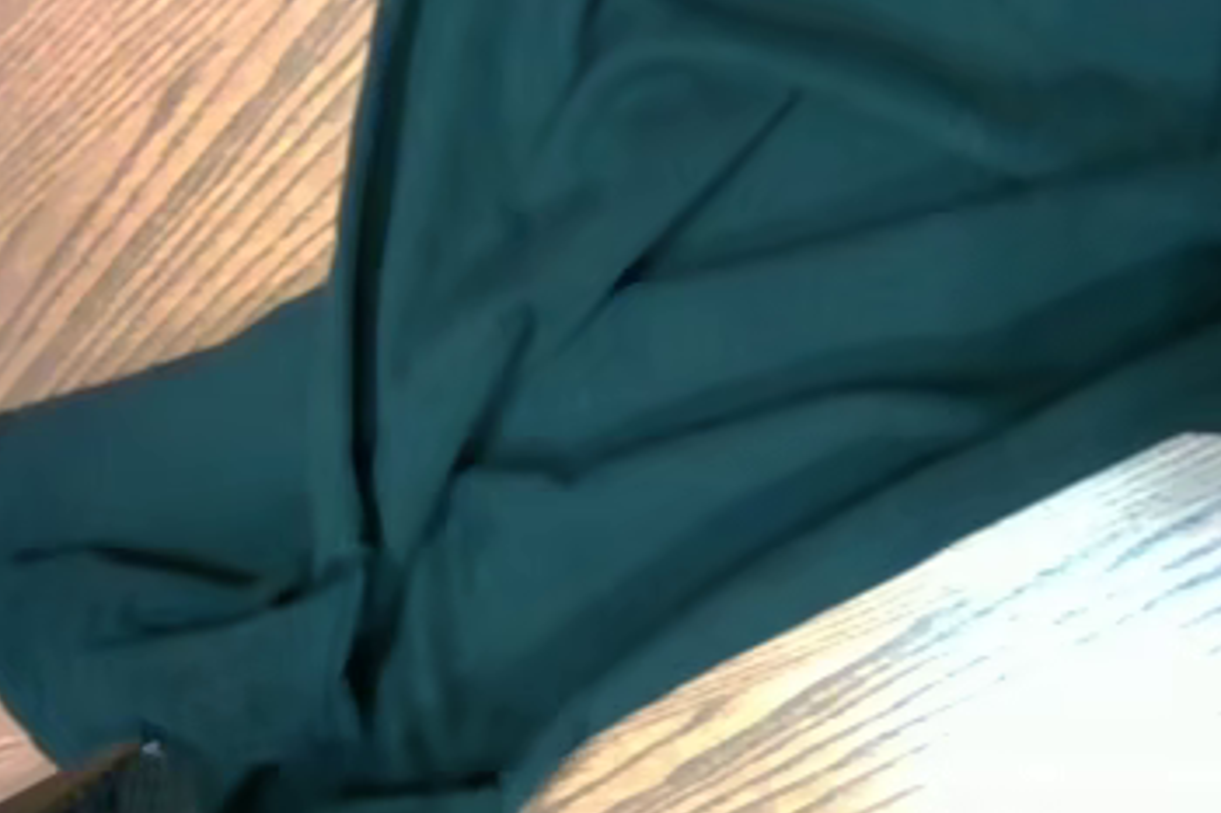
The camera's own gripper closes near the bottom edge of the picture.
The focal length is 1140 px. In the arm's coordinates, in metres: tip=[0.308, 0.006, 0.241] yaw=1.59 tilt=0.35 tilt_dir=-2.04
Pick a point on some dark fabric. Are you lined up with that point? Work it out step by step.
Dark fabric: pixel (985, 127)
Where the gripper would land: (984, 294)
Error right in the picture ≈ -0.002 m
Error up in the picture ≈ 0.047 m
Picture right, in the arm's axes = (cos(yaw), sin(yaw)) = (cos(1.59), sin(1.59)) = (-0.019, 1.000)
Picture up, in the arm's axes = (-sin(yaw), cos(yaw)) = (-1.000, -0.019)
Move = error right * picture right + error up * picture up = -0.002 * (-0.019, 1.000) + 0.047 * (-1.000, -0.019) = (-0.047, -0.003) m
New position = tip + move = (0.308, 0.006) + (-0.047, -0.003) = (0.261, 0.003) m
Distance to move = sqrt((-0.047)^2 + (-0.003)^2) = 0.047 m
Lined up (within 0.02 m)? 0.047 >= 0.02, so no
